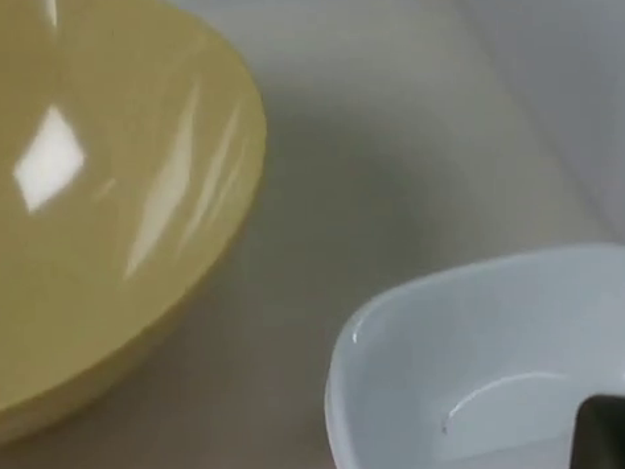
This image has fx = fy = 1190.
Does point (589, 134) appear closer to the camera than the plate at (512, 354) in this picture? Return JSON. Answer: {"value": false}
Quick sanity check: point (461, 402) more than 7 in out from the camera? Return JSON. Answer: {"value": true}
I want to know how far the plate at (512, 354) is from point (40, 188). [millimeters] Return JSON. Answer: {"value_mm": 195}
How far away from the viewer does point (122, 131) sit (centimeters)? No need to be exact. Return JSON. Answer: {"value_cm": 45}
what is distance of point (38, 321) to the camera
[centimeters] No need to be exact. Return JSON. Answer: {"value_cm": 44}
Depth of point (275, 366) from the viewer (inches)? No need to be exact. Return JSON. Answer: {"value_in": 17}
